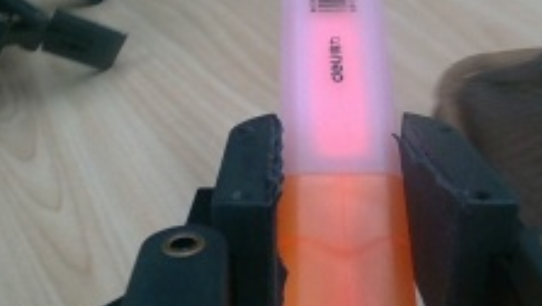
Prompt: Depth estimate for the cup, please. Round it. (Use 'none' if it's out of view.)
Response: none

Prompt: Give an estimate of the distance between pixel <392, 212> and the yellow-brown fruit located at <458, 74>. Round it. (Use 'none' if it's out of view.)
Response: none

